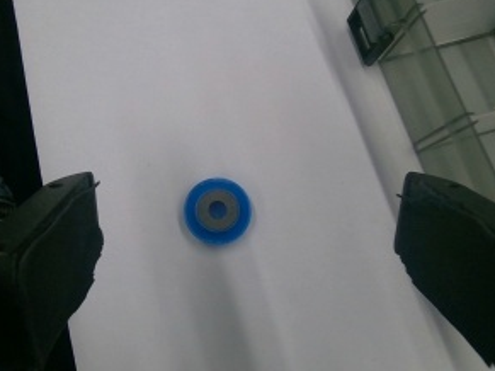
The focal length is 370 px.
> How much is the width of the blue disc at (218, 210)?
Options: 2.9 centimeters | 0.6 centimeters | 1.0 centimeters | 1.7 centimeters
2.9 centimeters
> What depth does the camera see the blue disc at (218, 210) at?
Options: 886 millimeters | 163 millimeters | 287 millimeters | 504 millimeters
163 millimeters
